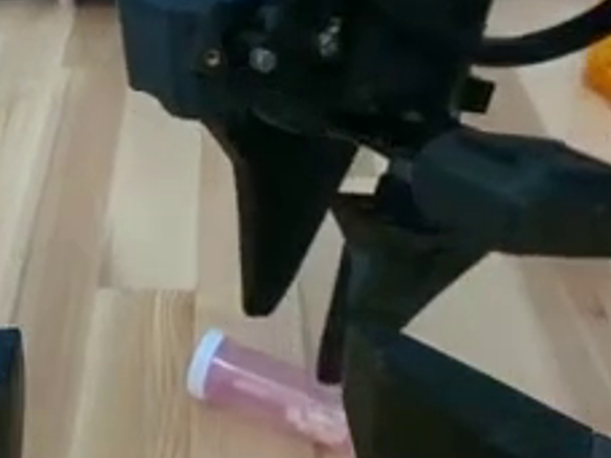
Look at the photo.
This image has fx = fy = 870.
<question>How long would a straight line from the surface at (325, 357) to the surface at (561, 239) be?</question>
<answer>Approximately 3.9 in.</answer>
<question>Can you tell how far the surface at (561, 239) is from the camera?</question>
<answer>Approximately 8.8 in.</answer>
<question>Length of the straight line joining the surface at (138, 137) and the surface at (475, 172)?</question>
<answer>Approximately 11.0 in.</answer>
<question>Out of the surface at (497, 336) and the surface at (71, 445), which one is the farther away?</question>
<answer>The surface at (497, 336).</answer>
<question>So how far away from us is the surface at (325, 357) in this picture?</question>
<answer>Approximately 11.7 in.</answer>
